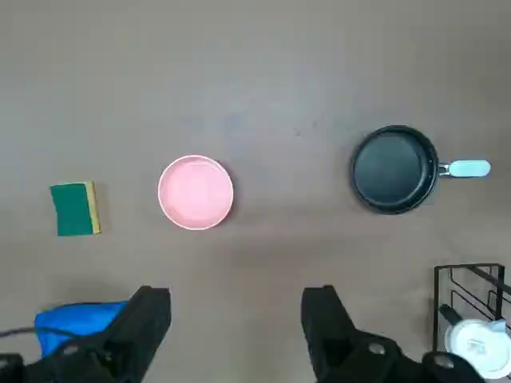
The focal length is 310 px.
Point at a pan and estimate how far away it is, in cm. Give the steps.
Pixel: (394, 169)
Endpoints: (397, 125), (429, 194)
Size in pixels = √((429 − 397)² + (194 − 125)²) = 76 px
Actual size ≈ 14.2 cm
Depth = focal length × actual size / size in pixels = 310 × 14.2 / 76 = 57.9 cm
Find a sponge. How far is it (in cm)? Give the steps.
Pixel: (75, 208)
Endpoints: (71, 183), (78, 236)
Size in pixels = √((78 − 71)² + (236 − 183)²) = 53 px
Actual size ≈ 10.3 cm
Depth = focal length × actual size / size in pixels = 310 × 10.3 / 53 = 60.2 cm
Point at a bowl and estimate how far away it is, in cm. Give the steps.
Pixel: (195, 191)
Endpoints: (157, 192), (233, 192)
Size in pixels = 233 − 157 = 76 px
Actual size ≈ 13.5 cm
Depth = focal length × actual size / size in pixels = 310 × 13.5 / 76 = 55.1 cm
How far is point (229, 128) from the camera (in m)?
0.58
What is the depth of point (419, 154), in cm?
58.3
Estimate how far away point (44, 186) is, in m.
0.60
